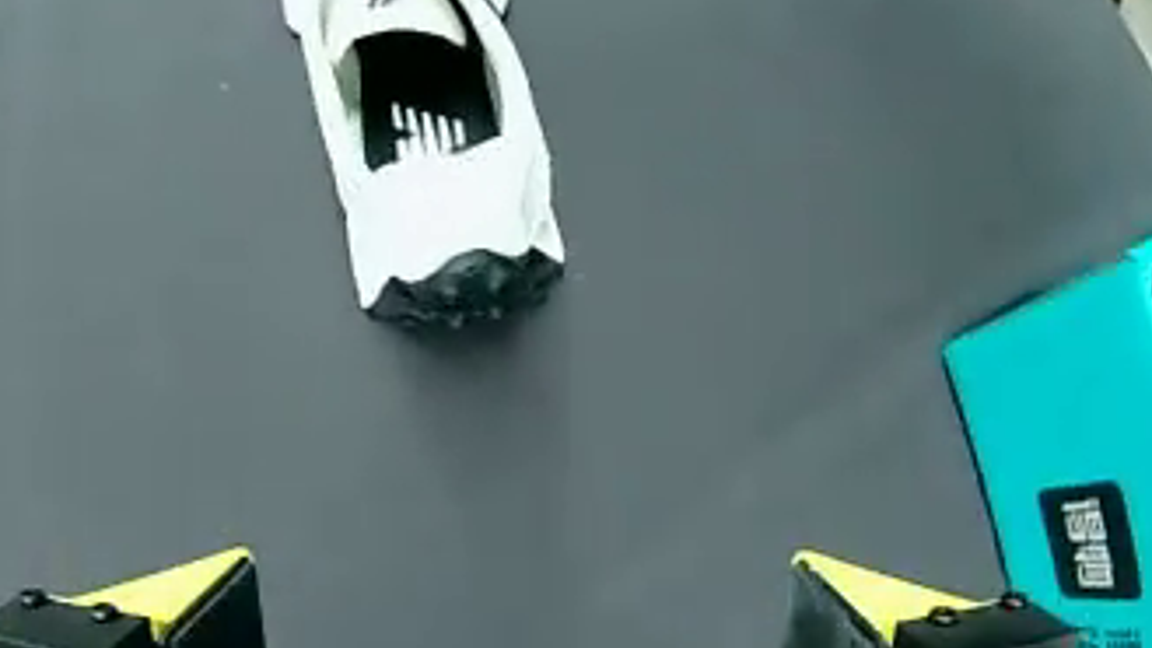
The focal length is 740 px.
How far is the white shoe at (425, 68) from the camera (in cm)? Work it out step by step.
Actual span ≈ 8.2 cm
Edge pixels: (314, 98), (514, 46)
Span in pixels = √((514 - 314)² + (98 - 46)²) = 207 px
Distance from the camera = focal length × actual span / span in pixels = 740 × 8.2 / 207 = 29.3 cm
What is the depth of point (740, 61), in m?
0.37
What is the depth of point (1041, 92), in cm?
38.0
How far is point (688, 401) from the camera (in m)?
0.32
